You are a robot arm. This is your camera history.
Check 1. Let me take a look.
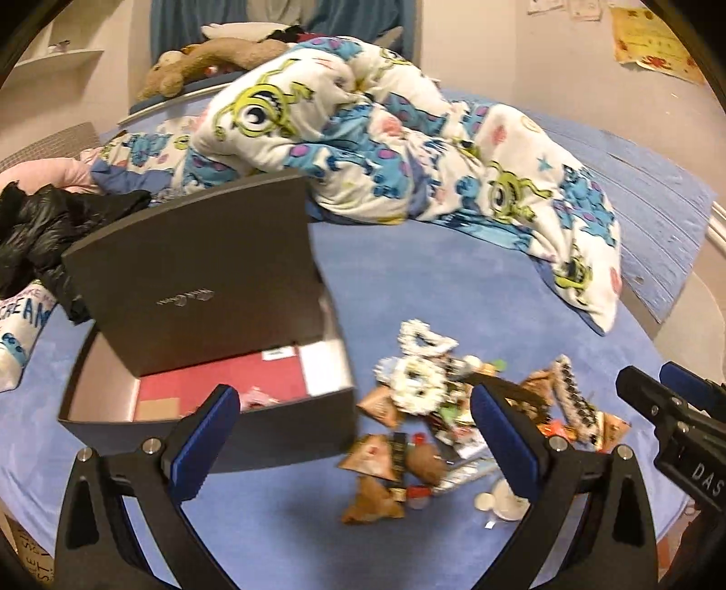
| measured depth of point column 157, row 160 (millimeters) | 903 |
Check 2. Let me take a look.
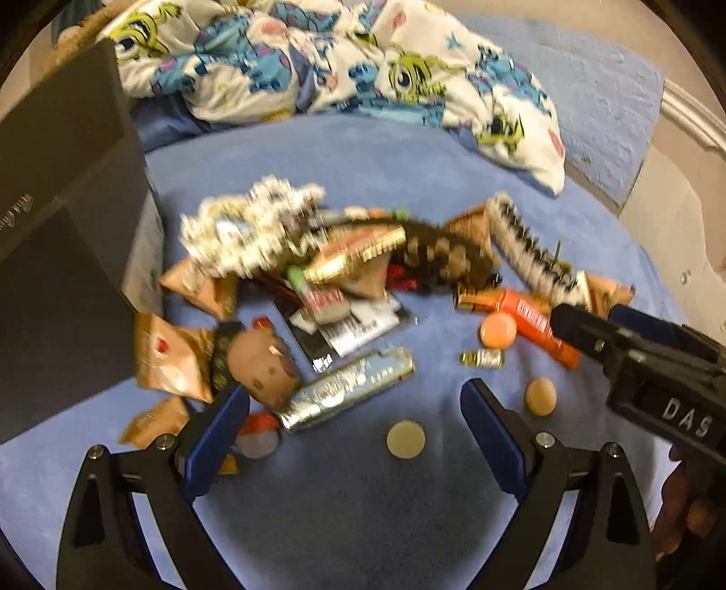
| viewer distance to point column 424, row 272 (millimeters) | 172 |
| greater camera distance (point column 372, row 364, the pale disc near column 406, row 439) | point column 372, row 364 |
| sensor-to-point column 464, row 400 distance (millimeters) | 109 |
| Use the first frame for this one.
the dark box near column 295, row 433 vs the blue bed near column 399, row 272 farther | blue bed |
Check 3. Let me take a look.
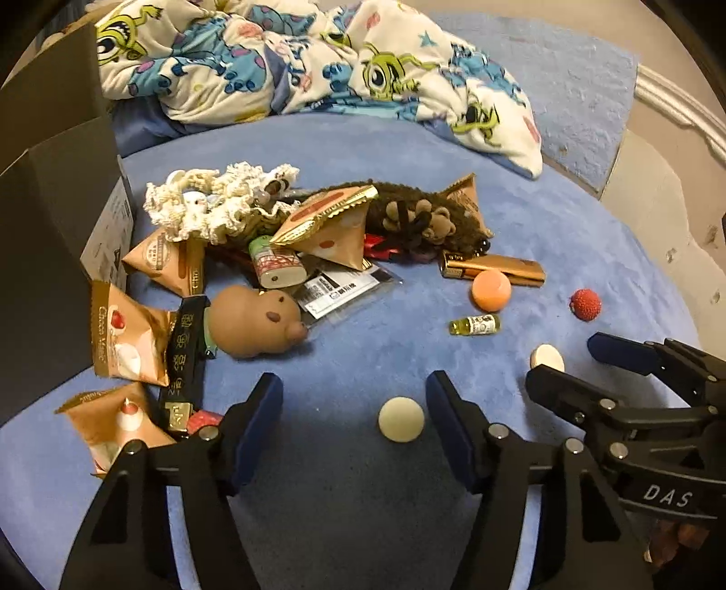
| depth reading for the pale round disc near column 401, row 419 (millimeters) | 106 |
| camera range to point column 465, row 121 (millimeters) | 354 |
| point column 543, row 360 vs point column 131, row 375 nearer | point column 131, row 375 |
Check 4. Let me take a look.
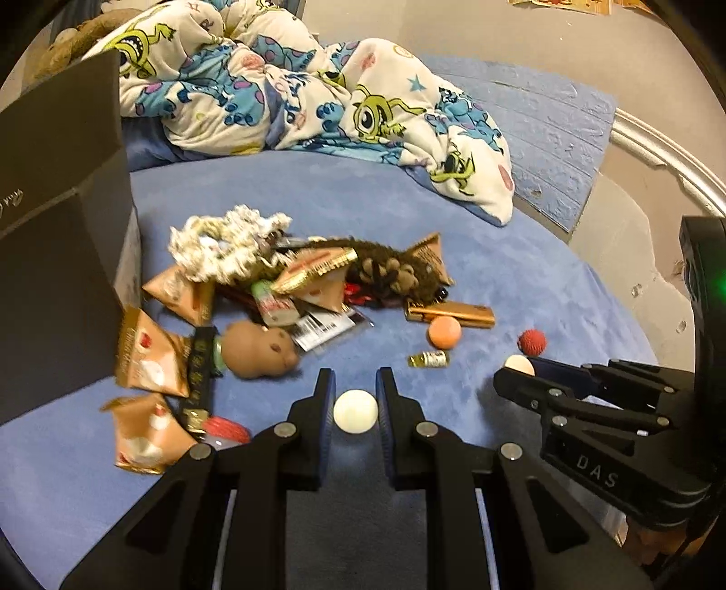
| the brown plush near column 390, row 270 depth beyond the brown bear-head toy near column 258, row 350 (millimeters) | 52 |
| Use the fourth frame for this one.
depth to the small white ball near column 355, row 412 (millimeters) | 111 |
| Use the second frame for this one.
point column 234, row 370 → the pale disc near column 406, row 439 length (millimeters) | 94 |
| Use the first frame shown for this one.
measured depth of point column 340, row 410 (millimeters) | 202 |
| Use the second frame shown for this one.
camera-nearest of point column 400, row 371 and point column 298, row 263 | point column 400, row 371 |
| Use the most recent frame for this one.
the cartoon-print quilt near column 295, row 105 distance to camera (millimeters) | 534 |
